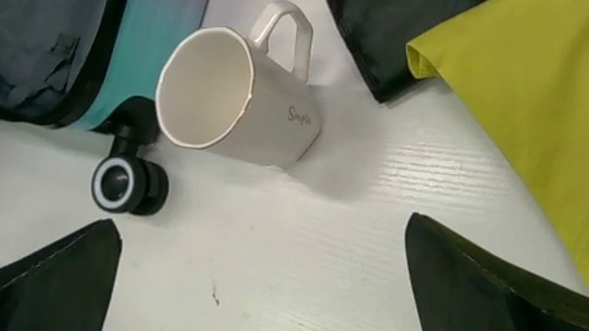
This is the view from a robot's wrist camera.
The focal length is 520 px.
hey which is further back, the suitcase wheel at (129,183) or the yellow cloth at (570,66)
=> The suitcase wheel.
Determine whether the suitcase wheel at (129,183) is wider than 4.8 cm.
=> Yes.
